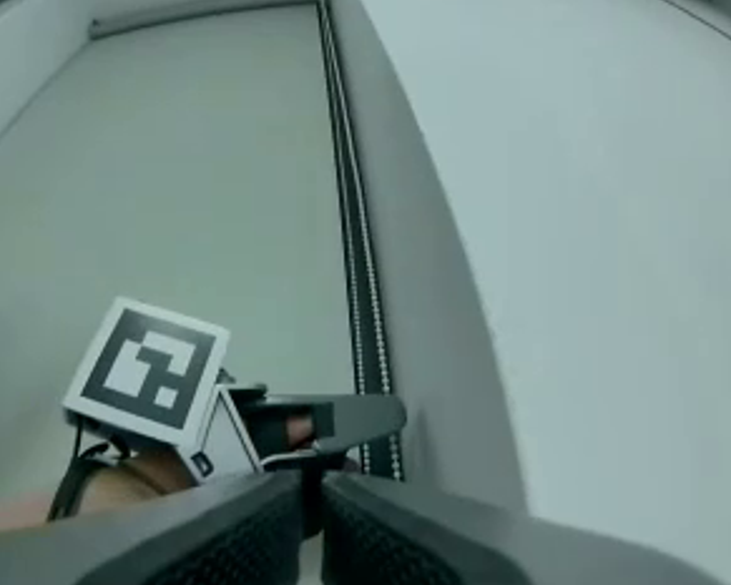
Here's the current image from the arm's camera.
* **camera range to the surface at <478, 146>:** 198 mm
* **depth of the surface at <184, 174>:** 510 mm
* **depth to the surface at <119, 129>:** 573 mm
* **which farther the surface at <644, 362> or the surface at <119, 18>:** The surface at <119, 18>
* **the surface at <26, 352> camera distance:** 344 mm
